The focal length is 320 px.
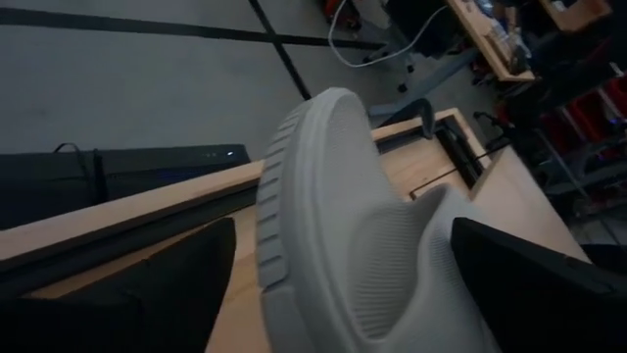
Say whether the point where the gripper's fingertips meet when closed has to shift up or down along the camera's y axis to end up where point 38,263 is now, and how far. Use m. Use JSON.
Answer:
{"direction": "down", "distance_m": 0.031}

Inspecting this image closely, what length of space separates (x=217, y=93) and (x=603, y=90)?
3.603 metres

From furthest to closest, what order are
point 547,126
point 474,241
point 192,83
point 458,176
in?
1. point 547,126
2. point 192,83
3. point 458,176
4. point 474,241

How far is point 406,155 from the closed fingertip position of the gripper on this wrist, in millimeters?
414

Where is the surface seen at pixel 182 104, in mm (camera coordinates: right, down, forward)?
(-553, -312, 1317)

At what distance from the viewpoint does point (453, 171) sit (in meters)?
0.575

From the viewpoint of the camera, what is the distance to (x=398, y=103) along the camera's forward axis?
2.254 meters

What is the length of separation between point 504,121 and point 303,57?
249.1 cm

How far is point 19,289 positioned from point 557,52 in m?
4.237

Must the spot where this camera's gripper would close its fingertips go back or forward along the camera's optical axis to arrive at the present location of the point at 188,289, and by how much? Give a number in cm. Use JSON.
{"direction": "back", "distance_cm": 3.4}

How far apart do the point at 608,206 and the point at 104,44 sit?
3613mm

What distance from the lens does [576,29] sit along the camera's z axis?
308.0 centimetres

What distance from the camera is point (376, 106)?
2.170 m

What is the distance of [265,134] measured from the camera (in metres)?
1.511

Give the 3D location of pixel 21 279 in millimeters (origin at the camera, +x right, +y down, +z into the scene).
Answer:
(-169, 58, 181)

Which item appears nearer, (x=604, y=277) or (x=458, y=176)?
(x=604, y=277)

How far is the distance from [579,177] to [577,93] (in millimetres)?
1744

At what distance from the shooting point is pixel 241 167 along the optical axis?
30.3 centimetres

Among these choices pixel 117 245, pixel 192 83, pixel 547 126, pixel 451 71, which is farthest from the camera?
pixel 547 126

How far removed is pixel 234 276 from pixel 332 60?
208.3 cm

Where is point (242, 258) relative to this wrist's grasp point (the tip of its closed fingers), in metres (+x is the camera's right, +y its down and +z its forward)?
(-0.073, 0.049, 0.162)

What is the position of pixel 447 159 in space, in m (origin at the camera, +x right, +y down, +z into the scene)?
(0.240, -0.037, 0.578)

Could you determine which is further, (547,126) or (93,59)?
(547,126)

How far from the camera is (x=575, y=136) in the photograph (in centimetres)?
311.1

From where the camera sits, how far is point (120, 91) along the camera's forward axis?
1.186 meters

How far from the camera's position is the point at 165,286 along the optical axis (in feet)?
0.215
